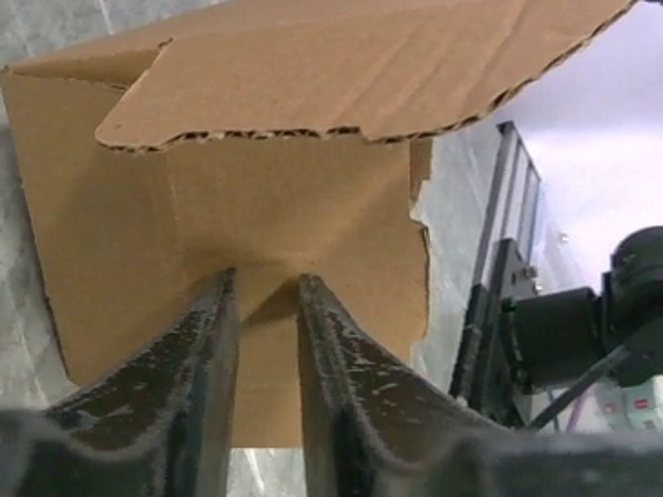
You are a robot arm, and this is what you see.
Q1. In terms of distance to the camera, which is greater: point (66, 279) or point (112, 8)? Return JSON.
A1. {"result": "point (112, 8)"}

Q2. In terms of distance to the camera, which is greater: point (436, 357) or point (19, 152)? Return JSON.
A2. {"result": "point (436, 357)"}

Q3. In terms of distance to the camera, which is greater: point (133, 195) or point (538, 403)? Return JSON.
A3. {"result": "point (538, 403)"}

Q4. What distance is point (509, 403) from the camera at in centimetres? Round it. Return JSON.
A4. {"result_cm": 48}

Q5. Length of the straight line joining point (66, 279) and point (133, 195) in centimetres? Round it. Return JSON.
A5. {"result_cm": 4}

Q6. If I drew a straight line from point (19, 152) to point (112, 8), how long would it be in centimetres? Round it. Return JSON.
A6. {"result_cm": 11}

